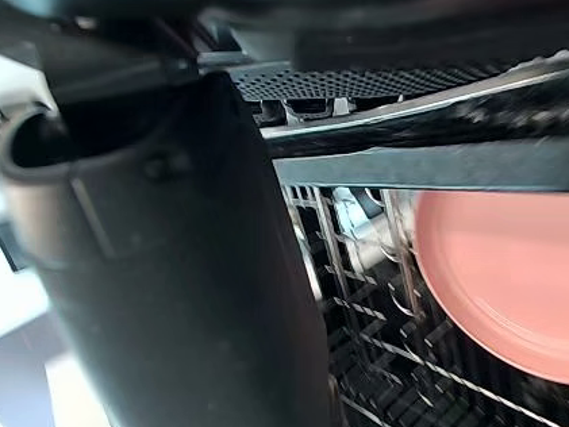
<question>Estimate how far from the lens point (195,238) is. Reply in plain English.</question>
<answer>Maybe 56 millimetres.</answer>
<question>What distance is point (119,19) from the camera at? Reply in plain English.</question>
<answer>Estimated at 54 millimetres.</answer>
<question>Could you estimate how far point (279,323) is from the camera? Reply in plain English.</question>
<answer>66 millimetres, roughly.</answer>
<question>What's the camera's distance to point (87,226)? Reply in plain English.</question>
<answer>The camera is 54 millimetres from point (87,226).</answer>
